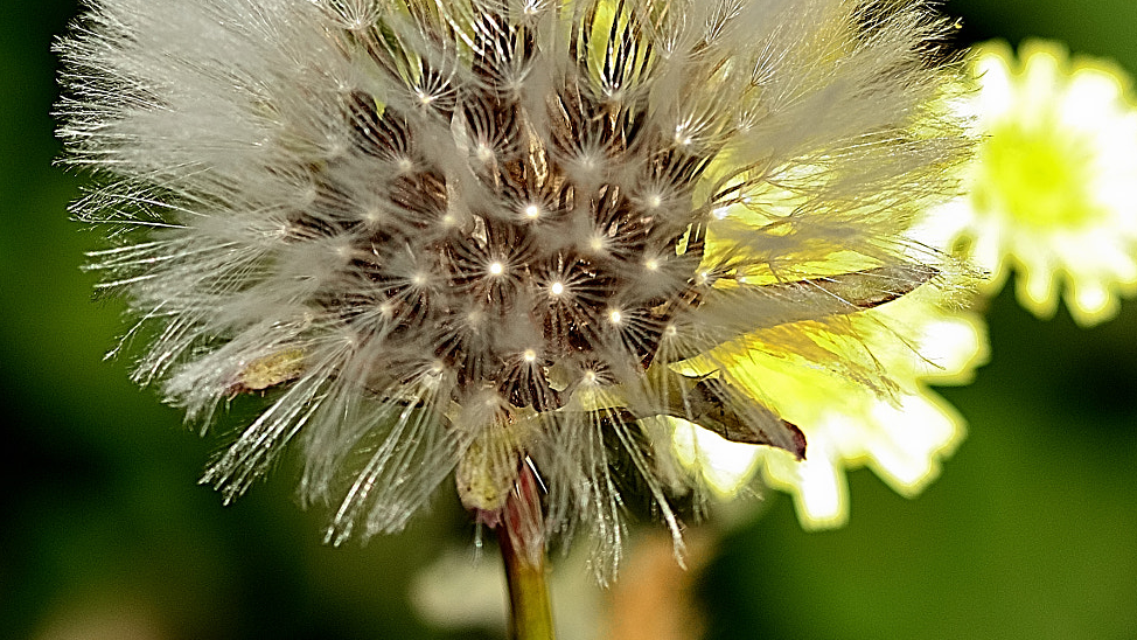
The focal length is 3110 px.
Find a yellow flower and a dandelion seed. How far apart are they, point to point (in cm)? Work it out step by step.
Yellow flower: at (846, 404), depth ≈ 12.6 cm
Dandelion seed: at (516, 112), depth ≈ 12.6 cm
Offset in the image plane ≈ 1.8 cm
Depth offset = 12.6 - 12.6 = 0.0 cm
Distance = √(offset in the image plane² + depth offset²) = √(1.8² + 0.0²) = 1.8 cm
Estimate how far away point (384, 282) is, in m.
0.124
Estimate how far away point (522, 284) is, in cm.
12.3
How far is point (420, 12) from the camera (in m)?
0.127
